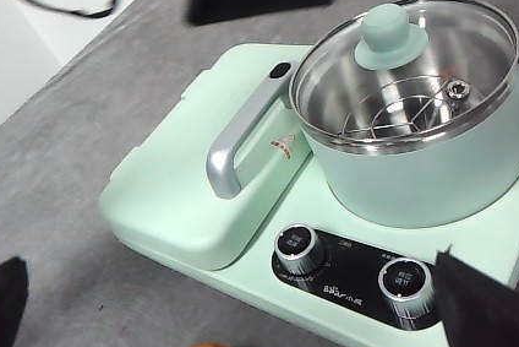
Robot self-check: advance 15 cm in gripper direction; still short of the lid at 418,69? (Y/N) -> Y
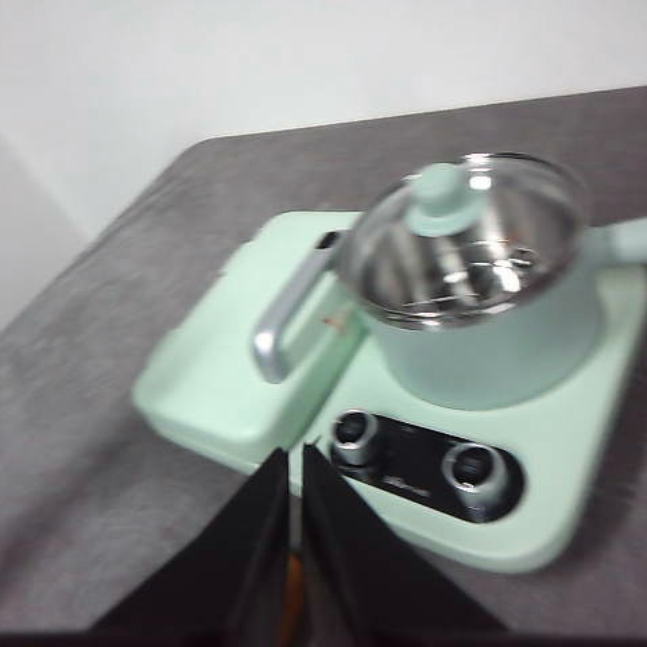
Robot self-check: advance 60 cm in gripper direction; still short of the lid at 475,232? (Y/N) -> N
